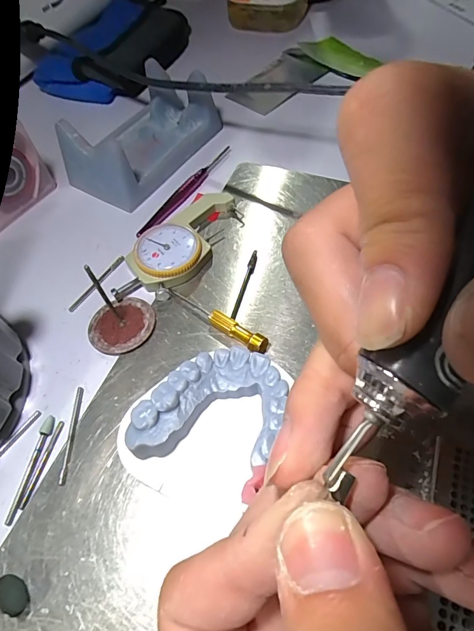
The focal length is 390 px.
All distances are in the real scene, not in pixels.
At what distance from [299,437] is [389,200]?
5.5 cm

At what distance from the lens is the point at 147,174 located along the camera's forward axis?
26.4 cm

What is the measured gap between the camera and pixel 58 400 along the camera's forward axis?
0.616 ft

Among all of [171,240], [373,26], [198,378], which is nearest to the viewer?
[198,378]

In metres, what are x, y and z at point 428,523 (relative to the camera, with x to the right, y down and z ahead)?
(0.039, 0.042, 0.079)

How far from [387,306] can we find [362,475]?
3.9 cm

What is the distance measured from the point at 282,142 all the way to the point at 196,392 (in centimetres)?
21.0

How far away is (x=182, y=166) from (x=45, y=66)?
182 millimetres

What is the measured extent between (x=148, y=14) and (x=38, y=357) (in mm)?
358

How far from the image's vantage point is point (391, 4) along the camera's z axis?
402mm

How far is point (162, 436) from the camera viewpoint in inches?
5.86

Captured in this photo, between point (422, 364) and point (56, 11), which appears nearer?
point (422, 364)

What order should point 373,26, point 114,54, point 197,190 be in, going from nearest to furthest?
point 197,190 → point 114,54 → point 373,26

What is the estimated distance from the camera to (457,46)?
1.177 ft

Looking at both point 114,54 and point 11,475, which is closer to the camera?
point 11,475

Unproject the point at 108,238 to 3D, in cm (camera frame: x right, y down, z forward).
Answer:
(-8.0, -4.8, 24.4)

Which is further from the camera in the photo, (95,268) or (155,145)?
(155,145)

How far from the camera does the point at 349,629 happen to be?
0.214 ft

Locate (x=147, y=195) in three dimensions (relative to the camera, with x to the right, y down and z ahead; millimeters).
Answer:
(-58, -78, 257)

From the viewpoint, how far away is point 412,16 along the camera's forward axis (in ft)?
1.27

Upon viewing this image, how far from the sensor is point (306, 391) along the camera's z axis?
0.10 m

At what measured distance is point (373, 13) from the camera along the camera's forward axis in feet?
1.28

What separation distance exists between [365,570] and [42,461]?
0.15m
